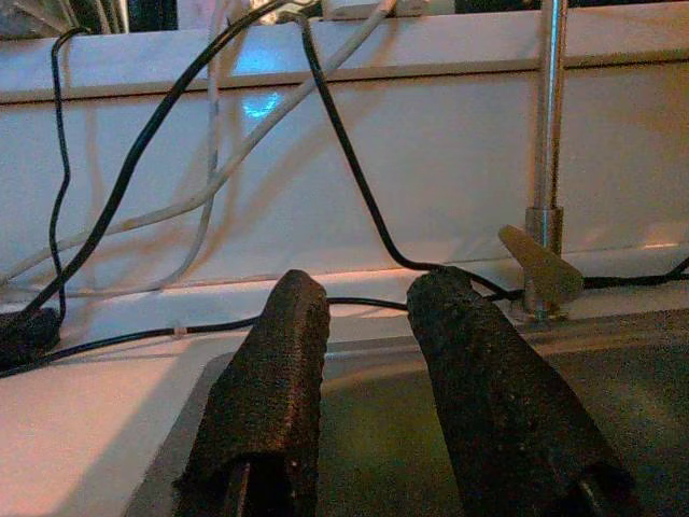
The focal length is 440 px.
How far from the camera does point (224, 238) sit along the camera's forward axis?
34.9 cm

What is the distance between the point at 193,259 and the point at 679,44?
0.413 metres

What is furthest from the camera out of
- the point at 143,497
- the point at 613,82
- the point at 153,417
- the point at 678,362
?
the point at 613,82

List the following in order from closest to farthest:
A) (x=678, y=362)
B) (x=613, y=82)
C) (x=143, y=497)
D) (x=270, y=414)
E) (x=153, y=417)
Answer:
(x=270, y=414), (x=143, y=497), (x=153, y=417), (x=678, y=362), (x=613, y=82)

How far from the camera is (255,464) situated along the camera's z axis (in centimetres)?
5.8

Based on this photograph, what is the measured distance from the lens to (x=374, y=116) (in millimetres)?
329

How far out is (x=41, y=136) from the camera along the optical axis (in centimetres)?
31.1

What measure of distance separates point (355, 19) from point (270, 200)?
144mm

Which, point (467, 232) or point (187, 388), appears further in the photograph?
point (467, 232)

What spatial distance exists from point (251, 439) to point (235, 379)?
12 mm

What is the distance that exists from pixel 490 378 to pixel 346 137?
22.2cm

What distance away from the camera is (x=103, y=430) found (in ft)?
0.778

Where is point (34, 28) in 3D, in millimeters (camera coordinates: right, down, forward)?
(-208, -151, 290)

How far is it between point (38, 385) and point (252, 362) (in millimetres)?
299

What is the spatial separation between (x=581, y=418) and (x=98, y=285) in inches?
14.75

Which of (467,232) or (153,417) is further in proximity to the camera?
(467,232)

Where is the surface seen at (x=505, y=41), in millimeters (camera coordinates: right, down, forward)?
(118, -155, 315)

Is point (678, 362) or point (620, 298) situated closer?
point (678, 362)

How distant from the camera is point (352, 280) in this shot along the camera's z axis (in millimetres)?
363

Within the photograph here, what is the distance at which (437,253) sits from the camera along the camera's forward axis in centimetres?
35.9

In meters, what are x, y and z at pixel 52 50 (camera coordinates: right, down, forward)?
(-0.198, -0.138, 0.293)

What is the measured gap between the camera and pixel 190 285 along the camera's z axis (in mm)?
360

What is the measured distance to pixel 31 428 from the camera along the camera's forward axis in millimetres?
244
